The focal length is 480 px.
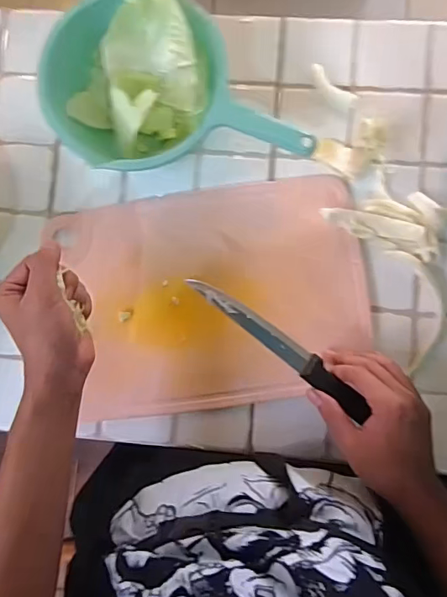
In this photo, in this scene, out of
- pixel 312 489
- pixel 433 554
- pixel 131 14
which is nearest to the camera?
pixel 433 554

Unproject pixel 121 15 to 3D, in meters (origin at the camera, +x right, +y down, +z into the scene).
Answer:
(-0.104, -0.288, 0.486)

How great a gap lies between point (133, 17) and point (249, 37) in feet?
0.48

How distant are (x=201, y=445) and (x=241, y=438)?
0.146ft

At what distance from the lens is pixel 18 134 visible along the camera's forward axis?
590 millimetres

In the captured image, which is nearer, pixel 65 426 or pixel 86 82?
pixel 65 426

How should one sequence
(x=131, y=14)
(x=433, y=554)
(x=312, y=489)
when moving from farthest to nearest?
1. (x=131, y=14)
2. (x=312, y=489)
3. (x=433, y=554)

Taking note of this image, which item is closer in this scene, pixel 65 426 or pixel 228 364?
pixel 65 426

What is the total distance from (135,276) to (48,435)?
0.20 metres

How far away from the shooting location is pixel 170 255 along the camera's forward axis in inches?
21.03

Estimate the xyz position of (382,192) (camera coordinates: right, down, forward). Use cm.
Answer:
(17.4, -11.5, 52.1)

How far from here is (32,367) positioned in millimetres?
397

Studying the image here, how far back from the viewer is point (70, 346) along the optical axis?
40.6 centimetres

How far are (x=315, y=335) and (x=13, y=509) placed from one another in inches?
12.68

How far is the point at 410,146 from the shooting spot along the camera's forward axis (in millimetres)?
526

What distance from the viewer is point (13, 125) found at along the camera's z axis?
587mm

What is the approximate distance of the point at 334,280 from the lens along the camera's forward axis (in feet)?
1.70

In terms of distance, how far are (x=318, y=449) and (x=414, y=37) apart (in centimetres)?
47.0

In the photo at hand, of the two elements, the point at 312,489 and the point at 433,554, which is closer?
the point at 433,554

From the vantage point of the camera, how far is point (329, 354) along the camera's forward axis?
49.4 centimetres

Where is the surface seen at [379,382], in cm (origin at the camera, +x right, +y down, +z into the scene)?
(14.2, 7.6, 43.3)

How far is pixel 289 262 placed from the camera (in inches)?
20.72

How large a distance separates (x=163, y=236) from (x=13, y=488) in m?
0.29
